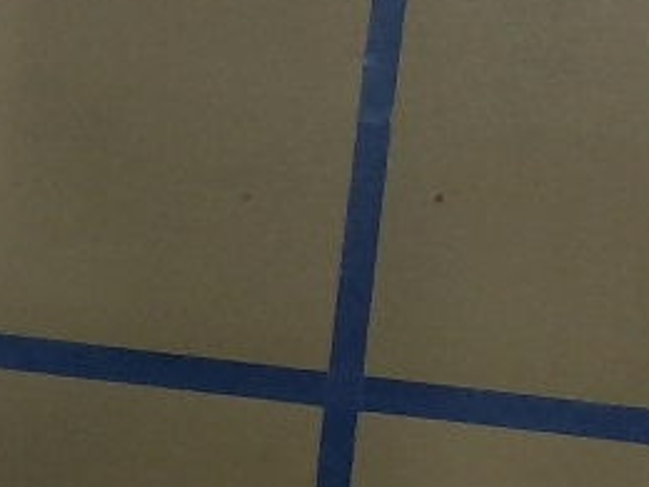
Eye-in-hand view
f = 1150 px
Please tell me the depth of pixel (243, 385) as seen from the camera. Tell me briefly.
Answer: In this image, the depth of pixel (243, 385) is roughly 32.6 centimeters.
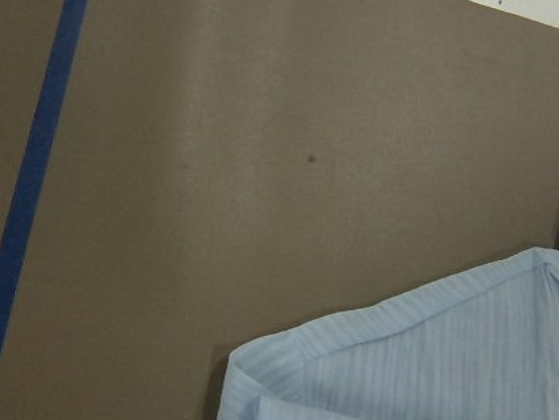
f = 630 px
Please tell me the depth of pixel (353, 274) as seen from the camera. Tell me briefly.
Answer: In this image, the depth of pixel (353, 274) is roughly 29.0 centimeters.
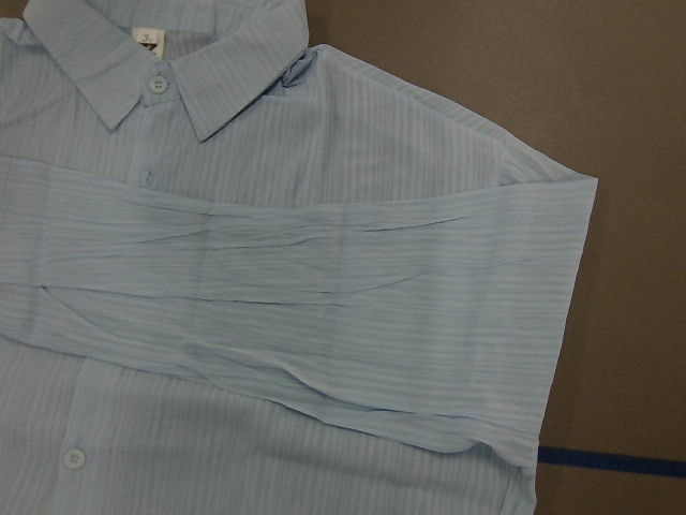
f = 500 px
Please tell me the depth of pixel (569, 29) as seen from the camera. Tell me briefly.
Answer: In this image, the depth of pixel (569, 29) is roughly 35.2 centimeters.
